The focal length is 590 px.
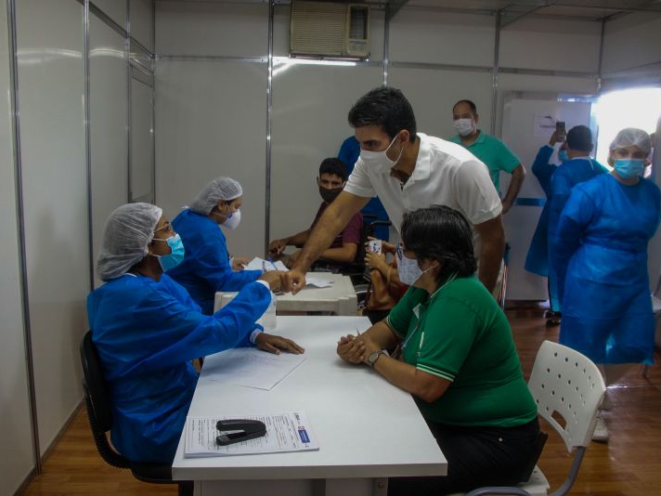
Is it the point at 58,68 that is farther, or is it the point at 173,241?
the point at 58,68

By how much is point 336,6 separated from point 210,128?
145 cm

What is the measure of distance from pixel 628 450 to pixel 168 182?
3.89 metres

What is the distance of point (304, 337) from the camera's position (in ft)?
6.76

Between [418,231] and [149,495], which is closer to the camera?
[418,231]

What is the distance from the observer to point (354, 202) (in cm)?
256

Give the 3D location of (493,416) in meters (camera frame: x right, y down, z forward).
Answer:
(0.44, 0.46, 1.60)

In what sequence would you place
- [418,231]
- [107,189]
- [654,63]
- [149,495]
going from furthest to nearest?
[654,63] → [107,189] → [149,495] → [418,231]

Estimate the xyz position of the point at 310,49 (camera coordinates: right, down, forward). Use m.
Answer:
(-0.17, -1.64, 4.83)

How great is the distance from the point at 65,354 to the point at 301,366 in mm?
1580

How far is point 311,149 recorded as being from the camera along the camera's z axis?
5.07 m

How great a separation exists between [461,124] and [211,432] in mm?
3709

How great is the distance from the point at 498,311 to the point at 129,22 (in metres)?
3.40

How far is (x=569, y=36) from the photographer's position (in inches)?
207

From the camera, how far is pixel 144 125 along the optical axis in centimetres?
455

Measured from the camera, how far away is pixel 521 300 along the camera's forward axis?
5499 millimetres

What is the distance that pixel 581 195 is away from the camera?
9.94 ft

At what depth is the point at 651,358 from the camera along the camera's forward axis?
10.3 feet

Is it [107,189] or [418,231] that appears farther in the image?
[107,189]

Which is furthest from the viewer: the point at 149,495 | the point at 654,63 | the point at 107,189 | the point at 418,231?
the point at 654,63

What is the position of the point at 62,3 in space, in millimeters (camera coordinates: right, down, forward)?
(-1224, -1118, 2664)

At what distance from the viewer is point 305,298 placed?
269cm

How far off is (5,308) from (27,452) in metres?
0.66
